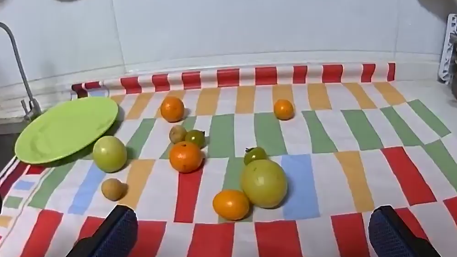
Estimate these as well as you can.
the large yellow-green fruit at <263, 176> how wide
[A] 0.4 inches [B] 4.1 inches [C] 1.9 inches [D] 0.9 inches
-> C
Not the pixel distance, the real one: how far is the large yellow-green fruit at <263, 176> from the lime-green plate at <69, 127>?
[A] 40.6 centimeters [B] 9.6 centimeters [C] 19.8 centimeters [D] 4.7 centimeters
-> A
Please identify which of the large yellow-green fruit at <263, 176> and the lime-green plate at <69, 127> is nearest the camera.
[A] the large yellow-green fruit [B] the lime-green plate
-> A
